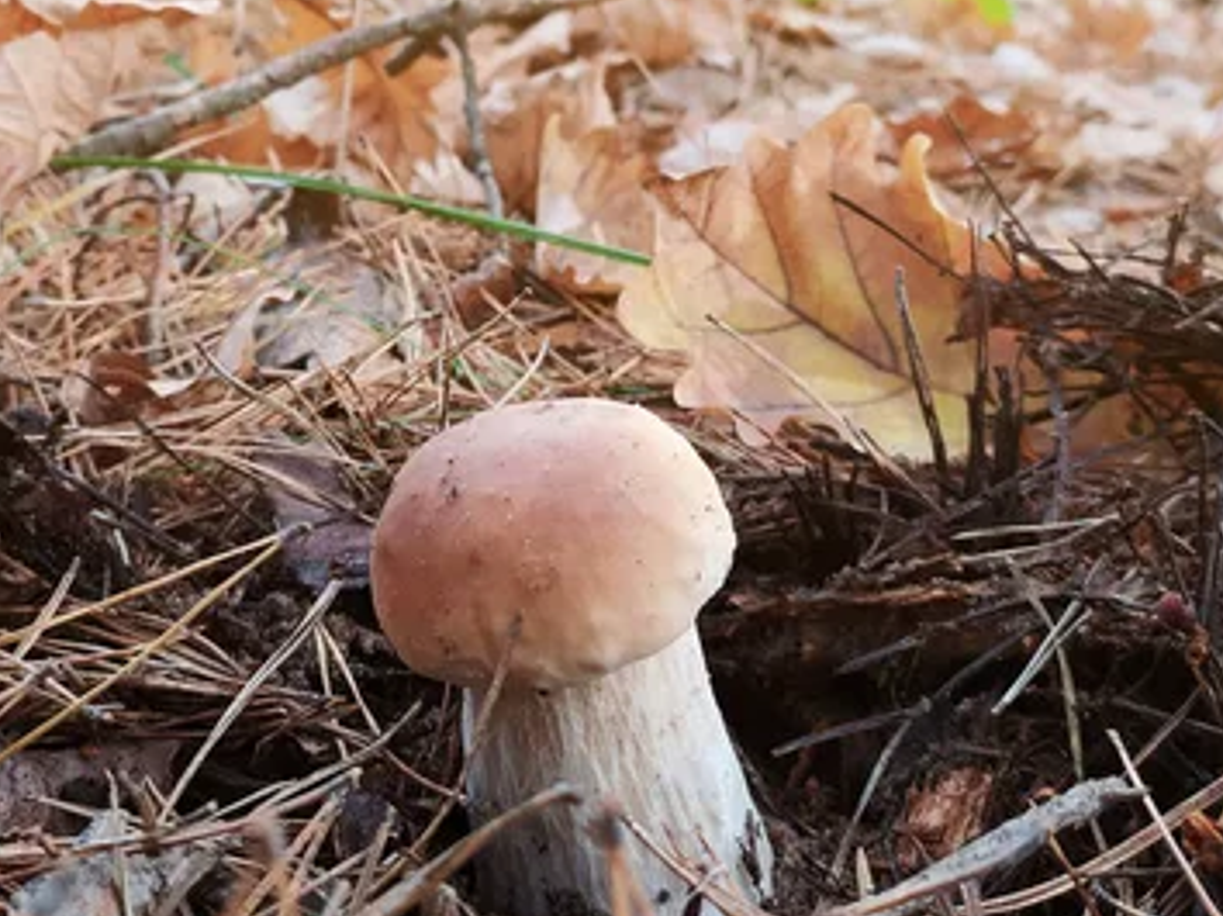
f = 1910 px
[INFO] depth reading for the mushroom cap @ (x=547, y=544): 11.0 inches
[INFO] camera range to the small stick @ (x=996, y=848): 11.3 inches
[INFO] nearest pick (the surface at (x=792, y=710), the dry brown leaf @ (x=813, y=285)): the surface at (x=792, y=710)
[INFO] the mushroom depth (from camera): 11.0 inches
[INFO] the surface at (x=571, y=506) depth: 11.1 inches
